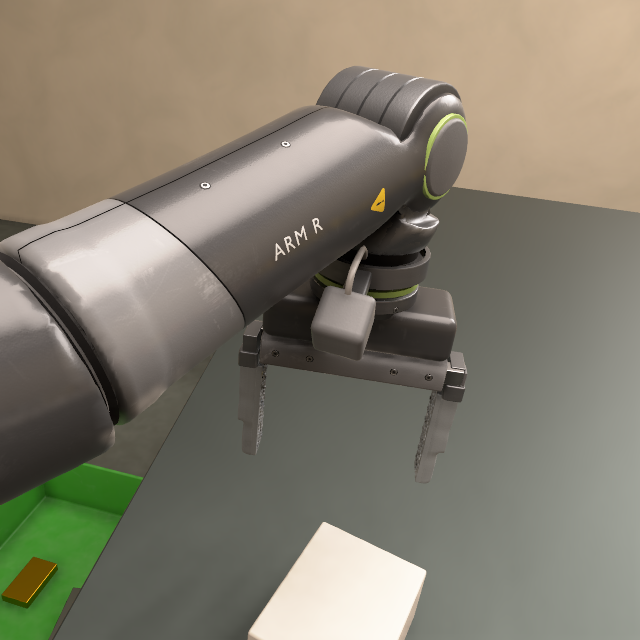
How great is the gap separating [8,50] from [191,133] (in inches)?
34.63

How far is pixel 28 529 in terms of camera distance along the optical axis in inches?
53.53

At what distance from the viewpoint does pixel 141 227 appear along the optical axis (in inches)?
7.41

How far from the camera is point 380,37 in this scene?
2.380 m

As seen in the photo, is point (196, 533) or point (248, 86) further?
point (248, 86)

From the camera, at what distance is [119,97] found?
263.4 cm

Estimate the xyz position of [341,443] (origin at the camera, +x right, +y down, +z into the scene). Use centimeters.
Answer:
(2.1, 12.2, 57.5)

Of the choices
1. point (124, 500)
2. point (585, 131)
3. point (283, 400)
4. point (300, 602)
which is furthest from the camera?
point (585, 131)

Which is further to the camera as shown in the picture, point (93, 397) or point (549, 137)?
point (549, 137)

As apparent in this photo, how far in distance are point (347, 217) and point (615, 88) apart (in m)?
2.581

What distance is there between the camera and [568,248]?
115.9 cm

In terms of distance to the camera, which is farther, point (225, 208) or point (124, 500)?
point (124, 500)

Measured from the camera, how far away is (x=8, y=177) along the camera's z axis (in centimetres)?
288.9

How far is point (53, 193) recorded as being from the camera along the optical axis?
2.897m

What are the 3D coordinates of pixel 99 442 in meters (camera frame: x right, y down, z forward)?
(-0.067, 0.037, 0.178)

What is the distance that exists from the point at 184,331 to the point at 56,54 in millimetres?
2894

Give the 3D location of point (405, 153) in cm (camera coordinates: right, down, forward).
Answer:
(3.9, -7.5, 26.2)

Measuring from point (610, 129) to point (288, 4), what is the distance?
142.8 centimetres

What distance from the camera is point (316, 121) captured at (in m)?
0.245

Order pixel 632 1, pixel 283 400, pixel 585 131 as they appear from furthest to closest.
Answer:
pixel 585 131 > pixel 632 1 > pixel 283 400

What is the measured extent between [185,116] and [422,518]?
2497 mm

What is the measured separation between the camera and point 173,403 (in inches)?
72.39

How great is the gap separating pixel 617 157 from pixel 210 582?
102.58 inches
